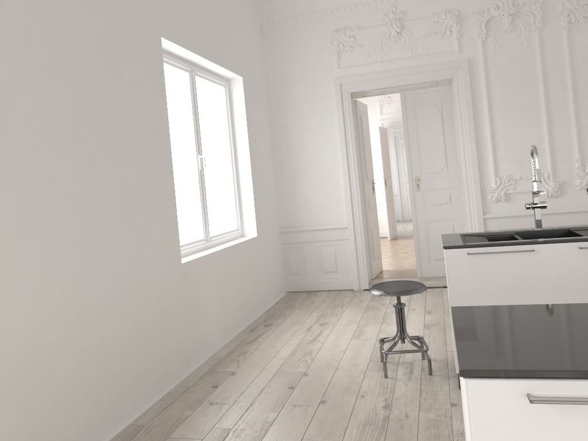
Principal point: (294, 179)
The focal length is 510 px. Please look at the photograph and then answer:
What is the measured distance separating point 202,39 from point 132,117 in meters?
1.53

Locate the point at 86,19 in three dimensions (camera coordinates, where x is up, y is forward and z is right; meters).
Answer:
(0.97, 3.09, -1.26)

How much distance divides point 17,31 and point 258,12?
4201 millimetres

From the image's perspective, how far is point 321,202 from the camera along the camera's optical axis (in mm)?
6328

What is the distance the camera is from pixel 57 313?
2.63 m

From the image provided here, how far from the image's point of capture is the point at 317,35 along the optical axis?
631cm

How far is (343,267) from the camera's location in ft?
20.5

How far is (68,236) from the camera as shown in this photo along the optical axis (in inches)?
109

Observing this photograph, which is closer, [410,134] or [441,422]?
[441,422]

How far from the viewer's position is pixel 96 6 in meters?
3.19

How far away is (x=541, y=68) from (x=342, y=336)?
3680mm

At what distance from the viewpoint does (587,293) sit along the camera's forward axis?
2.92 m

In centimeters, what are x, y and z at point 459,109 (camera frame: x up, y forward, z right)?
(82, 587, 191)

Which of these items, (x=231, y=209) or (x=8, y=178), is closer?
(x=8, y=178)

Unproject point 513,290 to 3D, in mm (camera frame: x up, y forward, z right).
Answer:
(-662, 3028, 1310)

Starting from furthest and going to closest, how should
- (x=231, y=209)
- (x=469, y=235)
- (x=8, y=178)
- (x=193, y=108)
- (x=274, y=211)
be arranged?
1. (x=274, y=211)
2. (x=231, y=209)
3. (x=193, y=108)
4. (x=469, y=235)
5. (x=8, y=178)

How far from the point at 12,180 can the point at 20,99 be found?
1.37 feet

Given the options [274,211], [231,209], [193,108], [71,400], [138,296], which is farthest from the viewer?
[274,211]

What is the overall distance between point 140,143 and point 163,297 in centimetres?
111

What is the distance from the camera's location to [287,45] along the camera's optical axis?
6414mm

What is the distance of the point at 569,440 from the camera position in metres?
1.11

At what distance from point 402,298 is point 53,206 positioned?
3.97 meters

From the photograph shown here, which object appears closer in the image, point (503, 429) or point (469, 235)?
point (503, 429)
